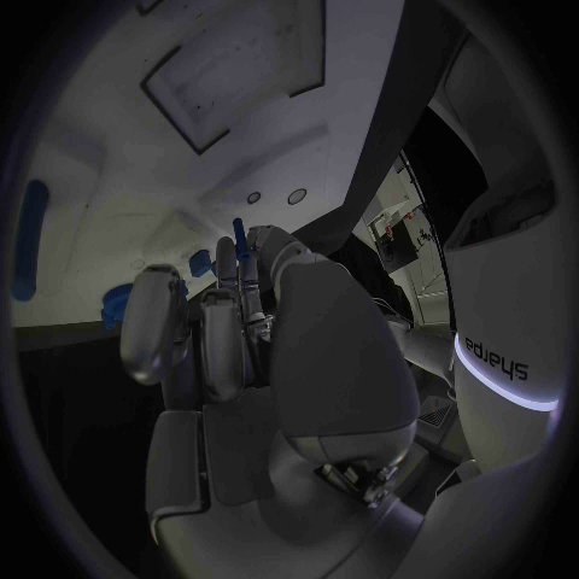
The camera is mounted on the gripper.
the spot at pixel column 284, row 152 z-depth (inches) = 4.0
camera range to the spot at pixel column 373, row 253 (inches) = 53.8
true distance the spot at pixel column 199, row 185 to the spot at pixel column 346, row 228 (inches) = 15.7
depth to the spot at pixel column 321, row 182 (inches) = 6.0
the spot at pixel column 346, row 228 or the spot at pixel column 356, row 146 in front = spot at pixel column 356, row 146
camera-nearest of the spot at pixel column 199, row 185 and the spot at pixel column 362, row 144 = spot at pixel column 199, row 185
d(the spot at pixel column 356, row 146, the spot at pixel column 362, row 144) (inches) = 0.3
